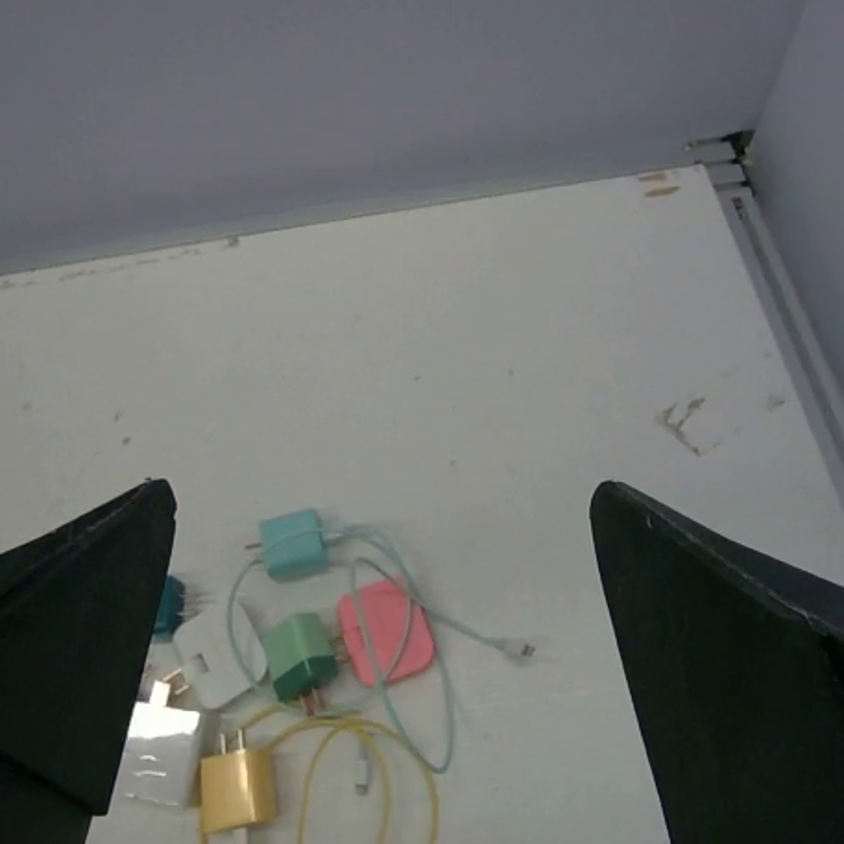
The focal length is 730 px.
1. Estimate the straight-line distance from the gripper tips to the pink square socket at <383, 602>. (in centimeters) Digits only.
36.7
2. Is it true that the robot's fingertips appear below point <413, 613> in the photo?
no
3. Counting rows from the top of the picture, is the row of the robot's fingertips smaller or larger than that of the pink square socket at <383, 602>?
smaller
